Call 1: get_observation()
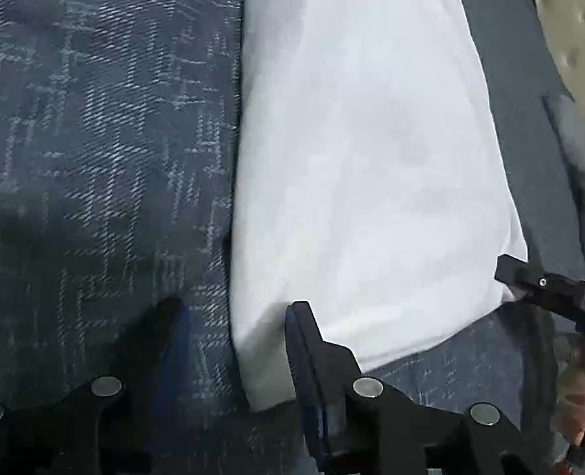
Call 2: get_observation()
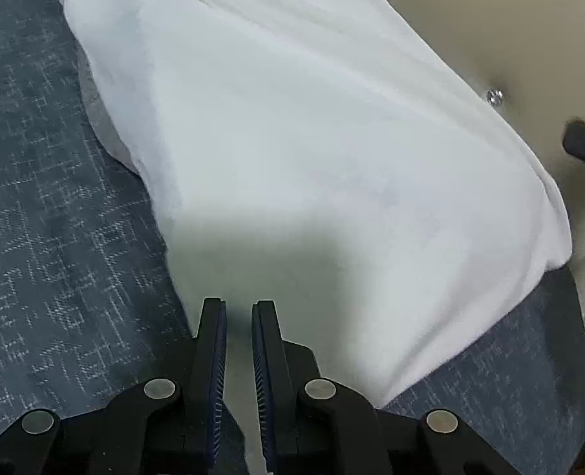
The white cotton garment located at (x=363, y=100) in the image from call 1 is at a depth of 16.8 cm.
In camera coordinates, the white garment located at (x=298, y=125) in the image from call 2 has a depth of 17.2 cm.
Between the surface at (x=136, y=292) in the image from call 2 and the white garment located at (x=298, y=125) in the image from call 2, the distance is 11.3 cm.
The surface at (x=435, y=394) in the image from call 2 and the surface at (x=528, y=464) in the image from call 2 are 13.7 cm apart.
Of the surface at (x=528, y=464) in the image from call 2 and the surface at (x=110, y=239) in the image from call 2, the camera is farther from the surface at (x=528, y=464) in the image from call 2.
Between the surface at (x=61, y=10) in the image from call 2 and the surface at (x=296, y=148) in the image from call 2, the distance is 22.9 cm.
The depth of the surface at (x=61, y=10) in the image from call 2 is 23.0 cm.
